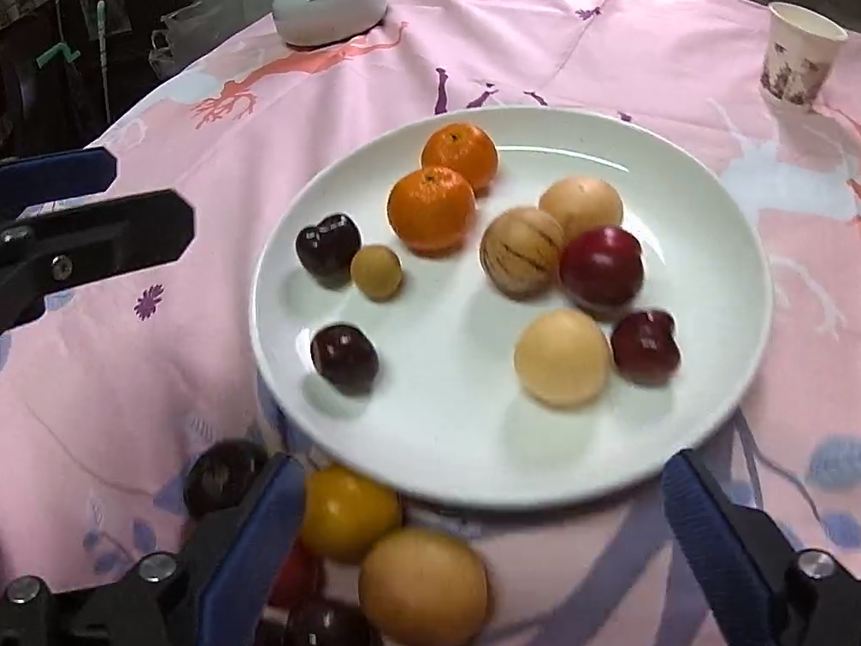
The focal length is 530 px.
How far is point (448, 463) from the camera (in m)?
0.206
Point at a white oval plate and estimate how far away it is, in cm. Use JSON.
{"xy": [450, 429], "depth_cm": 22.0}
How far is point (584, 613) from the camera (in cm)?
17.3
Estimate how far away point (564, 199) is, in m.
0.263
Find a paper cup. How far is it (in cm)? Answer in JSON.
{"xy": [805, 43], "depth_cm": 31.8}
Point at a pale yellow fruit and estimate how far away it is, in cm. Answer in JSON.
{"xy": [563, 348], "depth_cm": 20.4}
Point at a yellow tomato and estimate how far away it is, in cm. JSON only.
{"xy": [350, 510], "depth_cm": 17.5}
